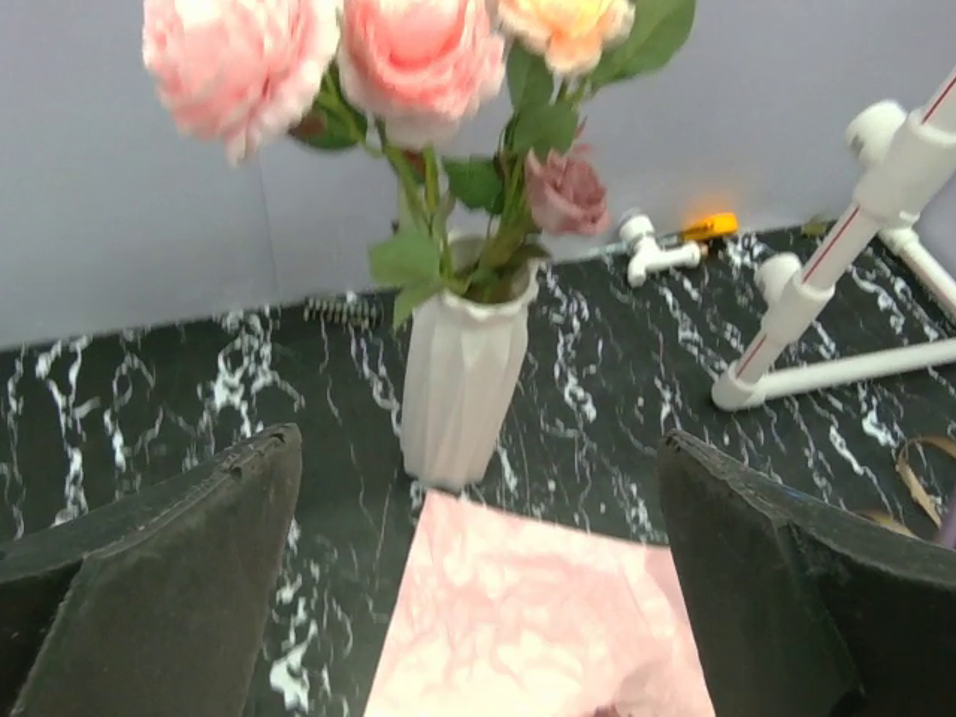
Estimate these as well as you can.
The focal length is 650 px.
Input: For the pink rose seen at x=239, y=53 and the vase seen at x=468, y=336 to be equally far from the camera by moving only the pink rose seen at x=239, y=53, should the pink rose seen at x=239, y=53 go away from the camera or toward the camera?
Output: away from the camera
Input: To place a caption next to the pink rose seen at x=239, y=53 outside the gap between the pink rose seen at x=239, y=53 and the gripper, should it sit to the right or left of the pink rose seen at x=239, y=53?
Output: left
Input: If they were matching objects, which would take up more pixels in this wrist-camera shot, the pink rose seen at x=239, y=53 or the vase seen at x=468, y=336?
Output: the pink rose
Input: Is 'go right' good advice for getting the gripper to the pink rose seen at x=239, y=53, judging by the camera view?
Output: no
